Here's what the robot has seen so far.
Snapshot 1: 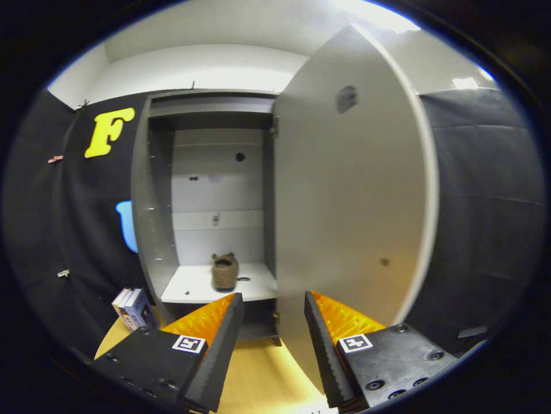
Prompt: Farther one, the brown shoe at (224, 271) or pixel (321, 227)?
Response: The brown shoe at (224, 271).

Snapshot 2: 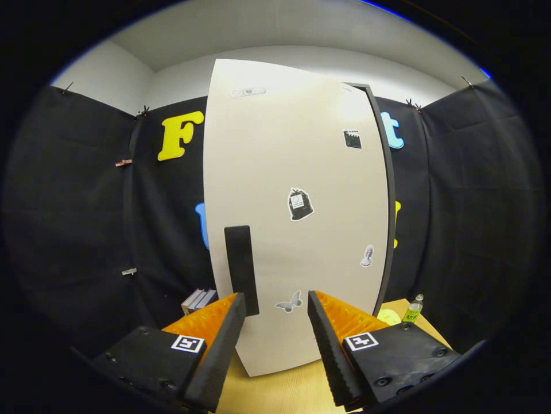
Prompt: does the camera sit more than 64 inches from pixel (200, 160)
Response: No.

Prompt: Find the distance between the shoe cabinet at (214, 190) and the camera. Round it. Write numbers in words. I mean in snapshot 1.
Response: Twenty-six inches.

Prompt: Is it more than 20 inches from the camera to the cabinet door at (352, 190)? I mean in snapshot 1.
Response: No.

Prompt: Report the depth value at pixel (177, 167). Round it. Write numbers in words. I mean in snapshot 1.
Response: Twenty-four inches.

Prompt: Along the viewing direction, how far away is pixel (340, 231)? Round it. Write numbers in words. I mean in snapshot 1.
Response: Nine inches.

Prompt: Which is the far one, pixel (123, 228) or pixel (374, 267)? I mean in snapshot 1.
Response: Pixel (123, 228).

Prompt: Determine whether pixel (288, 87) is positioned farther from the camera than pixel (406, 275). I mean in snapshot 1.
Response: Yes.

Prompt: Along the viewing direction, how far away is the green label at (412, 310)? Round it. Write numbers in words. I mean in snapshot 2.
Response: Eighteen inches.

